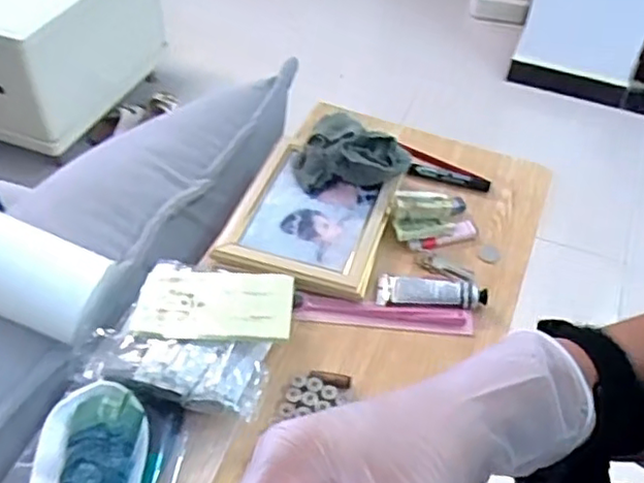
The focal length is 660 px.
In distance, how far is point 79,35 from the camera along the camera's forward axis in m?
1.835

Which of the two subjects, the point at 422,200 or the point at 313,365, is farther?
the point at 422,200

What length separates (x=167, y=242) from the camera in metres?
0.765

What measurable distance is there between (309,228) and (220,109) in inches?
9.00

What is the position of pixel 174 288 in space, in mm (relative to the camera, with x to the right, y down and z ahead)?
(-138, 44, 629)

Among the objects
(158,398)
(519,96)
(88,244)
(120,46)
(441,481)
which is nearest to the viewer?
(441,481)

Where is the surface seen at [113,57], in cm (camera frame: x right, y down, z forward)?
(-61.9, -54.7, 199.7)

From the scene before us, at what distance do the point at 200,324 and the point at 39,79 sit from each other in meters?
1.446

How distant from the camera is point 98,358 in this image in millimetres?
572

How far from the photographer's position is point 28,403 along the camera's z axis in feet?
1.893

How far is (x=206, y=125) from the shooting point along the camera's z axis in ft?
2.733

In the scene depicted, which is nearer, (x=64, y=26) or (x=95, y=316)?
(x=95, y=316)

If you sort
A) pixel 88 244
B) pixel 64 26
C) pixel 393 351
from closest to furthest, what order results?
pixel 393 351, pixel 88 244, pixel 64 26

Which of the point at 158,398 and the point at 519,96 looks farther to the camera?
the point at 519,96

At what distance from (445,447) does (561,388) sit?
0.199 feet

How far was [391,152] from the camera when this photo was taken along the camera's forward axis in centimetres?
73.2

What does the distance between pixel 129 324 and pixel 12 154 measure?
69.79 inches

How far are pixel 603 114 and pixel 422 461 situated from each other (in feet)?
8.119

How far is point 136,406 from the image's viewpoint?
54.7 centimetres

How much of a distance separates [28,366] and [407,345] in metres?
0.348

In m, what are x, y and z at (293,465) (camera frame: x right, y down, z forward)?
(-0.009, 0.074, 0.220)

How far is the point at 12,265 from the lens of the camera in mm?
609

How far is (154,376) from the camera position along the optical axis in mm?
562
